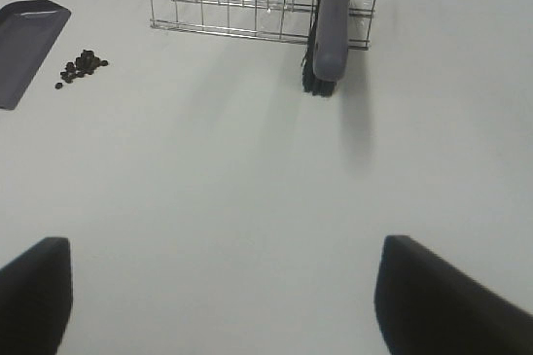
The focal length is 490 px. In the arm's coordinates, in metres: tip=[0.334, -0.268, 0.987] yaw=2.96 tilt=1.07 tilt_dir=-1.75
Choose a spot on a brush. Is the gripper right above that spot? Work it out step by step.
Brush: pixel (333, 11)
Going straight down, the gripper lands: below the picture
Gap right in the picture ~ 0.110 m
Gap up in the picture ~ 0.344 m
Picture right, in the arm's axes = (cos(yaw), sin(yaw)) = (cos(2.96), sin(2.96)) = (-0.984, 0.181)
Picture up, in the arm's axes = (-sin(yaw), cos(yaw)) = (-0.181, -0.984)
Move = gap right * picture right + gap up * picture up = 0.110 * (-0.984, 0.181) + 0.344 * (-0.181, -0.984) = (-0.171, -0.319) m
Goal = tip + move = (0.334, -0.268) + (-0.171, -0.319) = (0.163, -0.587) m
Length of the move = sqrt((-0.171)**2 + (-0.319)**2) = 0.362 m
Lined up (within 0.02 m)? 0.362 >= 0.02, so no
